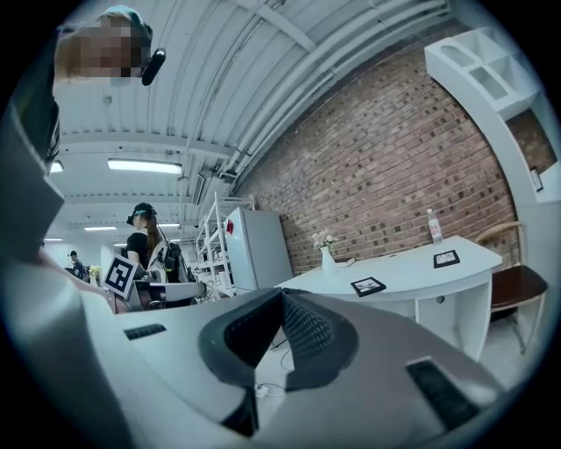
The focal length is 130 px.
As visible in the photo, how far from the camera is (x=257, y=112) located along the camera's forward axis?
1.611 meters

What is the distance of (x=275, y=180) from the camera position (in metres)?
1.822

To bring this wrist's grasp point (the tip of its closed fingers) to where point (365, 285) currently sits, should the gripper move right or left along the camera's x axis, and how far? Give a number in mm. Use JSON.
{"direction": "right", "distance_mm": 383}

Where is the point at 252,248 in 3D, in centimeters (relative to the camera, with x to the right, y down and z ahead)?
(-26.9, 29.2, 129.2)

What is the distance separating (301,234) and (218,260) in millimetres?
1418

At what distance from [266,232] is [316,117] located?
1469 mm

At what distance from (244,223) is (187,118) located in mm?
1737

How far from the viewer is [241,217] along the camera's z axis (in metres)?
1.326

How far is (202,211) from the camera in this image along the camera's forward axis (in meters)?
3.511

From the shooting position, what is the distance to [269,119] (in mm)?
1564

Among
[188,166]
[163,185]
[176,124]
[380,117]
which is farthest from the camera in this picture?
[163,185]

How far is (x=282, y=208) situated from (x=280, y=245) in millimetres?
488

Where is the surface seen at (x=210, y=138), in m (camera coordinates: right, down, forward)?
(-1.133, -1.329, 1.828)

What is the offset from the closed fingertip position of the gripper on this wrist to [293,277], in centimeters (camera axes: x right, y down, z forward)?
(17.0, 64.4, 139.6)

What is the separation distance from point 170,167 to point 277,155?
1.655 m

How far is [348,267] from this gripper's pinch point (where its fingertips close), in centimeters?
100.6

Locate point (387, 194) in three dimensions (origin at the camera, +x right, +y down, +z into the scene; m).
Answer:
(0.836, -0.196, 0.841)

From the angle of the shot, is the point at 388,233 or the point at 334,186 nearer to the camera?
the point at 388,233

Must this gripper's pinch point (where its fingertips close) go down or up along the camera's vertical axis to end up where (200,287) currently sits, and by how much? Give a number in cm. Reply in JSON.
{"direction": "down", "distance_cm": 7.5}

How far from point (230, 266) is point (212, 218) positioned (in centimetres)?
115.6

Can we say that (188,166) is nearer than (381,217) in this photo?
No

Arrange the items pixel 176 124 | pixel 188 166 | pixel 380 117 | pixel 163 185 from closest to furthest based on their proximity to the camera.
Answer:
pixel 380 117, pixel 176 124, pixel 188 166, pixel 163 185

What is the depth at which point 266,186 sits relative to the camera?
1988 mm

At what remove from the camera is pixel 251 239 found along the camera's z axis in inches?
51.73

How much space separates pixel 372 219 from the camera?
935 mm

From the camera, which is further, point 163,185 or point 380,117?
point 163,185

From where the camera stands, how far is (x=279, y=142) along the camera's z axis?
1.751m
